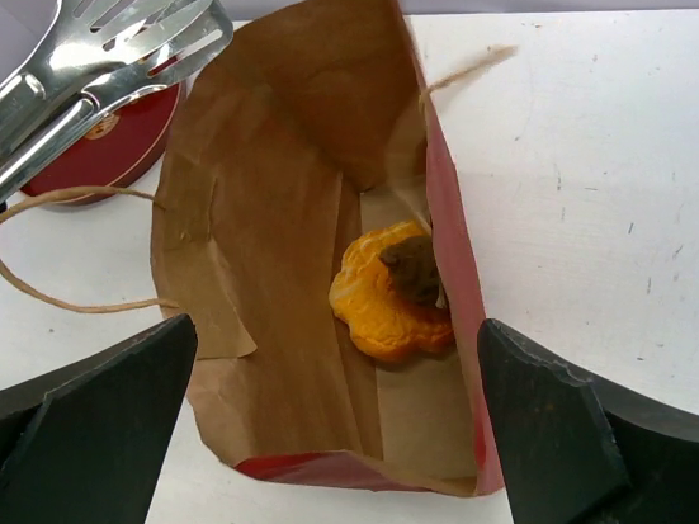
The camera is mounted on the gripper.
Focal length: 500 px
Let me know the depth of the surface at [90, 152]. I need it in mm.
It's roughly 714 millimeters from the lens.
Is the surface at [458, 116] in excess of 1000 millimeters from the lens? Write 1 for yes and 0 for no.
0
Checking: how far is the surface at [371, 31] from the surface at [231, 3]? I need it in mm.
They're about 452 millimeters apart.
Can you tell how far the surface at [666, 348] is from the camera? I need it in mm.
That's 424 millimeters.
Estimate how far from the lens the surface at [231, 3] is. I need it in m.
Approximately 0.714 meters.
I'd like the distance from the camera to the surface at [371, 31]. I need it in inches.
The depth is 14.0 inches.
